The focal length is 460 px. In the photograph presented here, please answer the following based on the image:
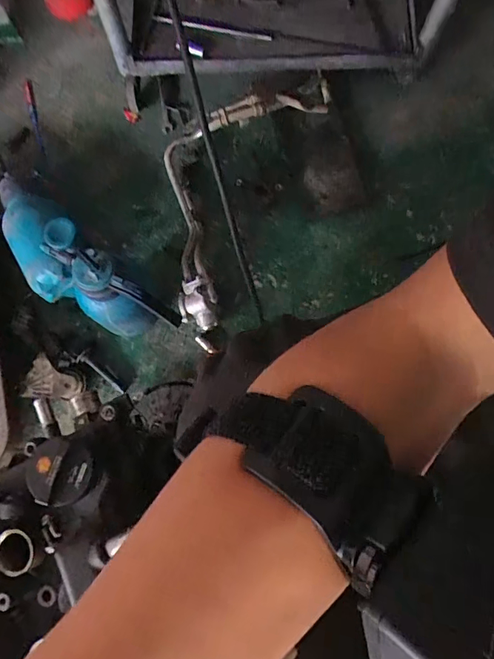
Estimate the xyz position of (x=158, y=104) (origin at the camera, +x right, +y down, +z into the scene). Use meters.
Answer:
(-0.208, -0.531, 1.088)

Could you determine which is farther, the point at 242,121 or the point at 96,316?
the point at 242,121

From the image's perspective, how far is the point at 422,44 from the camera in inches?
42.78

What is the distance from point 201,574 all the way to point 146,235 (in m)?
1.014

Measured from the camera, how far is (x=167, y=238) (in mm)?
1079

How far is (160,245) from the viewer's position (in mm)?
1083

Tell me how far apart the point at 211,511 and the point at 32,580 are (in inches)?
13.40

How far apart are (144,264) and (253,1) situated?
62.7cm

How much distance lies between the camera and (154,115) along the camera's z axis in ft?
3.616

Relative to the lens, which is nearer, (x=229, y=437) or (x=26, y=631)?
(x=229, y=437)

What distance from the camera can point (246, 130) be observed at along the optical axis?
1.089 metres

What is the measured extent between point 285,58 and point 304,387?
42.54 inches

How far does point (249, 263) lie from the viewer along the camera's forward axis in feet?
3.514

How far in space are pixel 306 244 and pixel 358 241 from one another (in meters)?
0.128

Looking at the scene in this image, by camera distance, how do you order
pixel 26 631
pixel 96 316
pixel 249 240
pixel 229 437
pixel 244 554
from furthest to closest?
pixel 249 240 > pixel 96 316 > pixel 26 631 > pixel 229 437 > pixel 244 554

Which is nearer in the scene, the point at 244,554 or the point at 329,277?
the point at 244,554

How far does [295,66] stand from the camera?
1.064 meters

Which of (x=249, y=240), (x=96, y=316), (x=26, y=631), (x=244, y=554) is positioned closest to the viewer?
(x=244, y=554)

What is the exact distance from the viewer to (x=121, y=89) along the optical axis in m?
1.078

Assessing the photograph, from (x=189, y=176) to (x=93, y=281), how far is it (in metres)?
0.445

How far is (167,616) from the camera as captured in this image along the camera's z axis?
12.5cm

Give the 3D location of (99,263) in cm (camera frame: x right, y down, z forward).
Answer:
(-24.2, -10.9, 75.4)

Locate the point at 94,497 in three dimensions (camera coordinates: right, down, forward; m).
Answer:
(-0.127, 0.141, 0.384)
